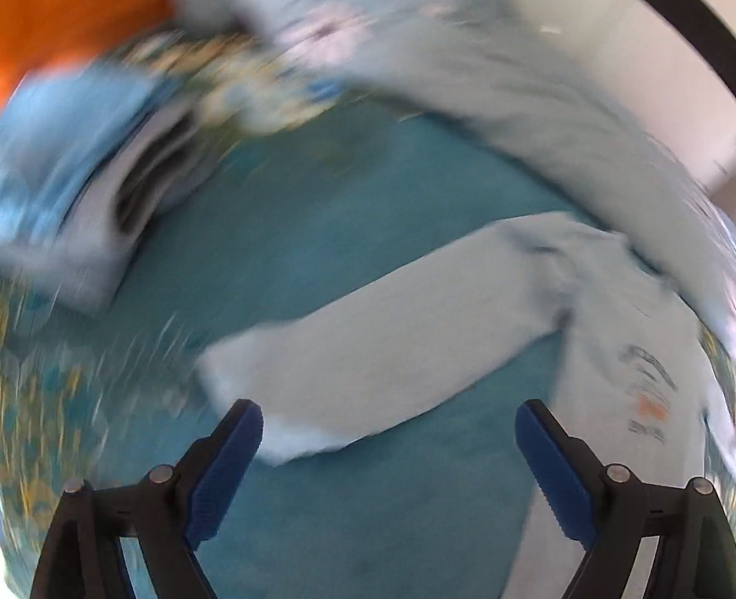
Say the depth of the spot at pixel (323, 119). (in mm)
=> ~329 millimetres
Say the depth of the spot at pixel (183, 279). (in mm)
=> ~209 millimetres
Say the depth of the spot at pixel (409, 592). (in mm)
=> ~143 millimetres
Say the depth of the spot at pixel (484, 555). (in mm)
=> ~161 millimetres
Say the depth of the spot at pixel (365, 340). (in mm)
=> ~216 millimetres
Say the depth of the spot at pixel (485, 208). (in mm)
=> ~321 millimetres
